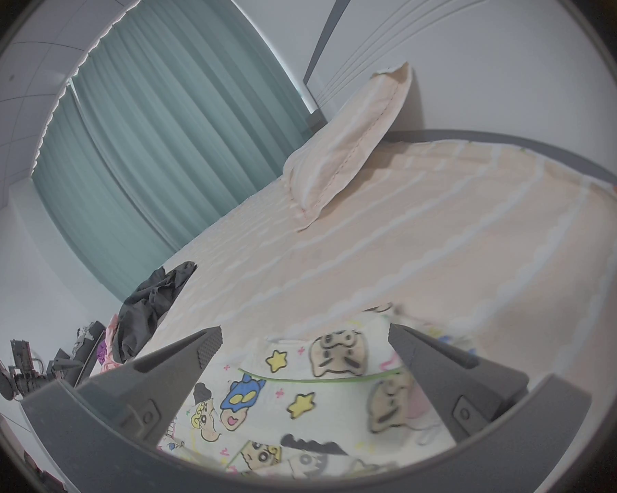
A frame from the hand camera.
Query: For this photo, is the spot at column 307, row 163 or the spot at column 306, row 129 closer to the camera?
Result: The spot at column 307, row 163.
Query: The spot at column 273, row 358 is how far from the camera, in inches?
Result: 6.1 inches.
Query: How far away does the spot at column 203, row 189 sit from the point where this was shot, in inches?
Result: 52.7 inches.
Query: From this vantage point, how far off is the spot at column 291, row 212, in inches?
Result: 17.7 inches.
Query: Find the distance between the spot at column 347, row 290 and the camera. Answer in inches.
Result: 7.7 inches.
